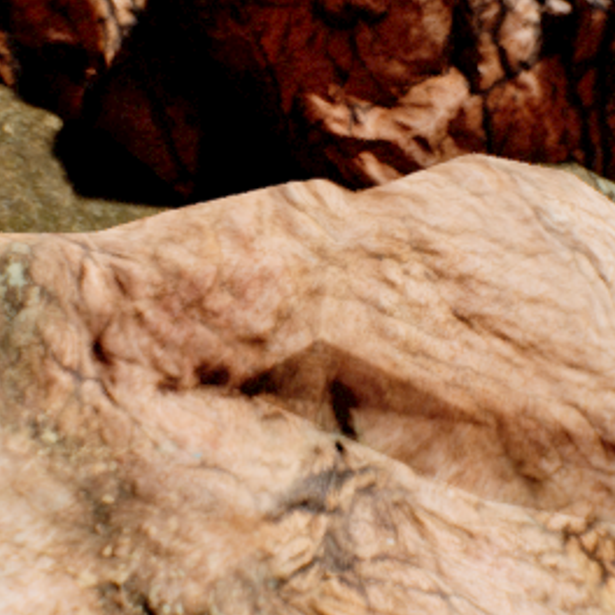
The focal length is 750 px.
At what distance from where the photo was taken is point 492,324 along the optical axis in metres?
13.3

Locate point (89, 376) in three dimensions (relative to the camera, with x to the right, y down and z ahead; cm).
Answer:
(-337, 100, 1200)

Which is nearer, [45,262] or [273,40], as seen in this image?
[45,262]

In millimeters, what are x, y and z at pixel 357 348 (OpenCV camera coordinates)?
(853, 604, 12428)

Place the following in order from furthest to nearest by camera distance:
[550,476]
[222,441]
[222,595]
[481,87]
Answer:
[481,87] → [550,476] → [222,441] → [222,595]

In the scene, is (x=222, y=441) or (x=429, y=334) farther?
(x=429, y=334)

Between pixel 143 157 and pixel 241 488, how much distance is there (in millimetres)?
7294

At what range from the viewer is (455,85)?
1563 cm

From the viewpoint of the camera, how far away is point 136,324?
12.5 metres

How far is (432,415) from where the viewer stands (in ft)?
41.2

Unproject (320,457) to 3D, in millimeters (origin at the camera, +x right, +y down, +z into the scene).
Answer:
(221, 2174, 11491)

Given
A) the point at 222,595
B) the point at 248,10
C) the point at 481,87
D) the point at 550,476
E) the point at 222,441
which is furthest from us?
the point at 481,87

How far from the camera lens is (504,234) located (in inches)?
566

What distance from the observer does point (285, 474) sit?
36.5 feet

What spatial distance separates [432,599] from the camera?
10051 mm

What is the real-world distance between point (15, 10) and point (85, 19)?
4.21ft

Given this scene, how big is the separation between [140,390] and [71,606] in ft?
11.9

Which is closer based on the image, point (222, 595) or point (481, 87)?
point (222, 595)

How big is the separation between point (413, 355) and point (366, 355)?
836 millimetres

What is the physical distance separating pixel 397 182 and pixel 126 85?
5.86 m

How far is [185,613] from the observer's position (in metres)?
9.21

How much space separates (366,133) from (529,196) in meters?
3.68

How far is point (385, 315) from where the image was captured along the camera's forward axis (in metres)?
12.8
